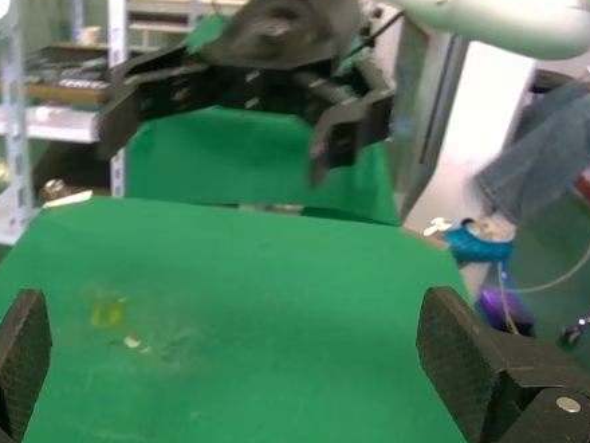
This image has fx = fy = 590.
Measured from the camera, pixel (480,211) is 76.2 in away.
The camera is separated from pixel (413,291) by 30.0 in.
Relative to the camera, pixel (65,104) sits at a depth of 59.7 in.
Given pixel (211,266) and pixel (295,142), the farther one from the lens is pixel (295,142).
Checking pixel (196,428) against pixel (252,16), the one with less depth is pixel (252,16).
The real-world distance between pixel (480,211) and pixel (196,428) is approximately 62.5 in.
